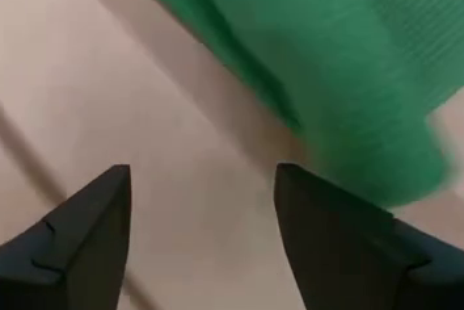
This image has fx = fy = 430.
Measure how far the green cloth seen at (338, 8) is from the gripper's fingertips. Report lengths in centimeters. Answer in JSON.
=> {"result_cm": 5.4}
